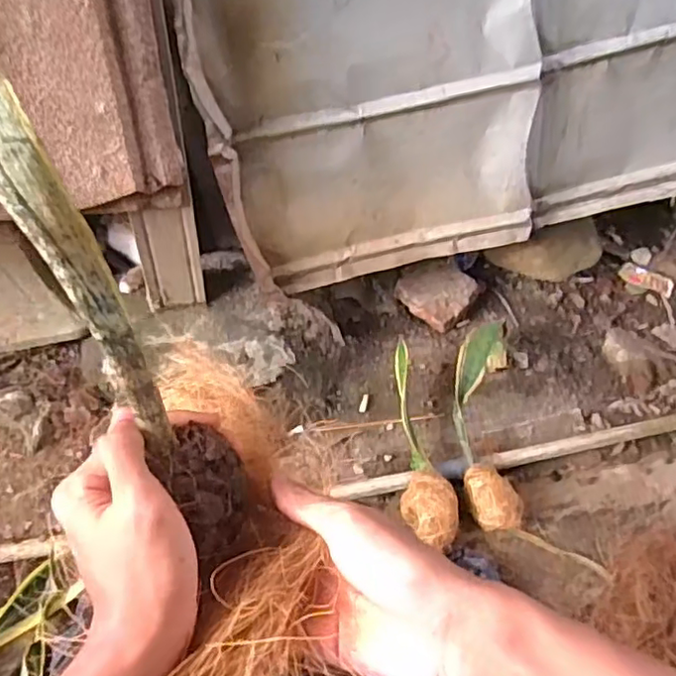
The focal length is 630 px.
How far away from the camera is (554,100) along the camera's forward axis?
851 mm

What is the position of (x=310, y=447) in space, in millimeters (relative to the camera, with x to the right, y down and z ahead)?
(-38, 153, 873)

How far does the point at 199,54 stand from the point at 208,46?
1.3cm

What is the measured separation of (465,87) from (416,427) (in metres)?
0.47

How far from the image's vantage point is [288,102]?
29.71 inches

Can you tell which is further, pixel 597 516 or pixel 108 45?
pixel 597 516

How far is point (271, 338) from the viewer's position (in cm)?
88.4

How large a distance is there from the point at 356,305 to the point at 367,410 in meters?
0.20

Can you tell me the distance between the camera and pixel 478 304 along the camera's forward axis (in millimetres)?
1121

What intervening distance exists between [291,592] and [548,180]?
2.601ft

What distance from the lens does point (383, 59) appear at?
749 mm

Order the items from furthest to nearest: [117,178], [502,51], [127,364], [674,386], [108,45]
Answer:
1. [674,386]
2. [502,51]
3. [117,178]
4. [108,45]
5. [127,364]

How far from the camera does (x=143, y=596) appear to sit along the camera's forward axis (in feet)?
0.88

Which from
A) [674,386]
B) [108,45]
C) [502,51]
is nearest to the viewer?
[108,45]

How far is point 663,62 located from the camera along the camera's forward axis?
2.880 feet

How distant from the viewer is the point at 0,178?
244mm

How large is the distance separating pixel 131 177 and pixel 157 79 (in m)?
0.10

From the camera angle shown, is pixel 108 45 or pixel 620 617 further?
pixel 620 617

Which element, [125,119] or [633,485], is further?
[633,485]

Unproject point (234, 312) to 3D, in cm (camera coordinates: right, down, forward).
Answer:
(-14.7, -3.6, 88.8)

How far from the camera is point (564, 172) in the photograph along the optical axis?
93.0 cm

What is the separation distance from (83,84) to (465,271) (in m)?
0.71

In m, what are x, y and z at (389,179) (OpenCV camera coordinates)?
(0.070, -0.216, 0.854)
